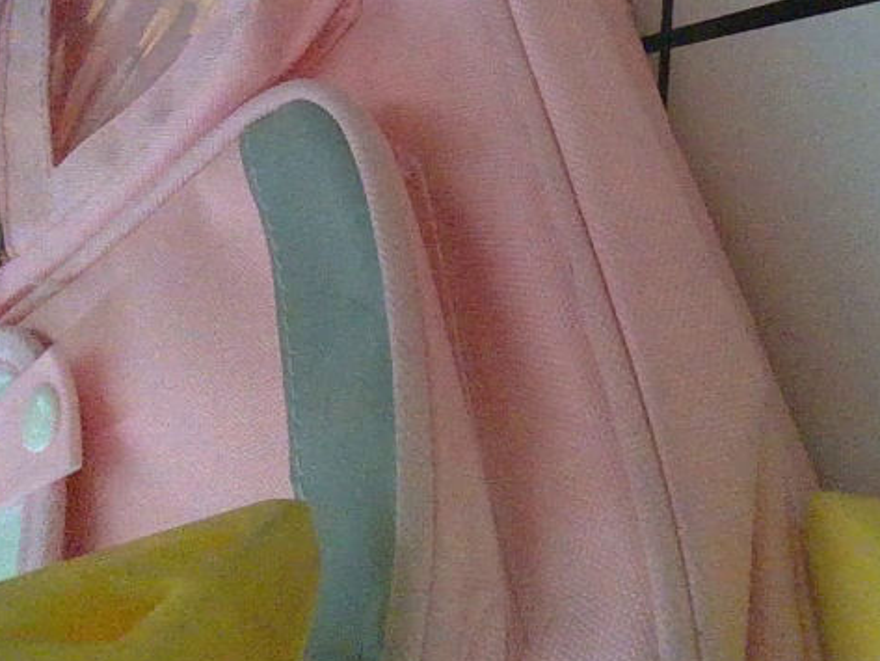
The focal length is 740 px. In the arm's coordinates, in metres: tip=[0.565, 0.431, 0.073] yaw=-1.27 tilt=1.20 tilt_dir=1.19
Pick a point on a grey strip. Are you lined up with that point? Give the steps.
Grey strip: at (304, 177)
Where the gripper would land, going straight down: (557, 532)
Offset right in the picture ≈ -0.028 m
Offset up in the picture ≈ 0.051 m
Picture right, in the arm's axes = (cos(yaw), sin(yaw)) = (cos(-1.27), sin(-1.27)) = (0.296, -0.955)
Picture up, in the arm's axes = (-sin(yaw), cos(yaw)) = (0.955, 0.296)
Move = offset right × picture right + offset up × picture up = -0.028 × (0.296, -0.955) + 0.051 × (0.955, 0.296) = (0.040, 0.042) m
Target = tip + move = (0.565, 0.431) + (0.040, 0.042) = (0.605, 0.473) m
Length of the move = √(0.040² + 0.042²) = 0.058 m
Lined up (within 0.02 m)? 0.058 ≥ 0.02, so no
